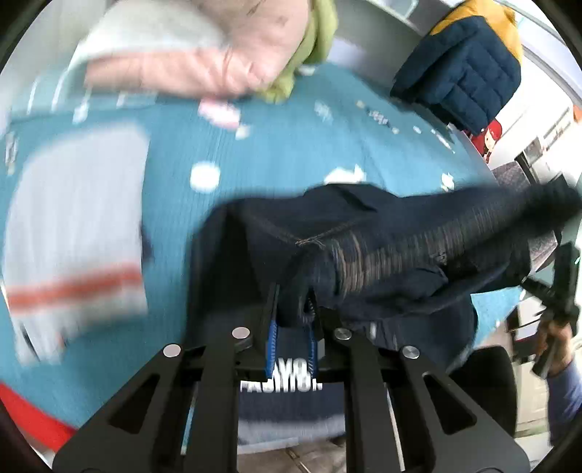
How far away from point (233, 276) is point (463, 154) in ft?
4.32

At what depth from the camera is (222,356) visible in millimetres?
63

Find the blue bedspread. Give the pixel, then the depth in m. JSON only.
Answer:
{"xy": [273, 164], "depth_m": 0.358}

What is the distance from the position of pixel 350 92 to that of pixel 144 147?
2.394 ft

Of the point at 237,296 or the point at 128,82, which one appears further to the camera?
the point at 128,82

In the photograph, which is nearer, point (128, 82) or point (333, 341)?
point (333, 341)

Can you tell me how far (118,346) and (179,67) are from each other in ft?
1.52

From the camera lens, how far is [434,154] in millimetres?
689

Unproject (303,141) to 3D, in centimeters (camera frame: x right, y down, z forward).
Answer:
(2.6, -18.8, 41.8)

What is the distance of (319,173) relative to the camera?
38.5 cm

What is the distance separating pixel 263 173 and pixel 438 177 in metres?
0.59

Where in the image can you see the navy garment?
(363, 254)

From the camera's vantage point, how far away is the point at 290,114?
1.503ft

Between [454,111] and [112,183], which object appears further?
[454,111]

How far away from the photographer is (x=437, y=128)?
36.55 inches

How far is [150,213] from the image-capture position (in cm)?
24.2

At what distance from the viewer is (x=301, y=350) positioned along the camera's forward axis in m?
0.19

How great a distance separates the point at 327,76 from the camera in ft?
2.34

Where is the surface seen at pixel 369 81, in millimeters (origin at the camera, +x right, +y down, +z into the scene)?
(397, -781, 888)
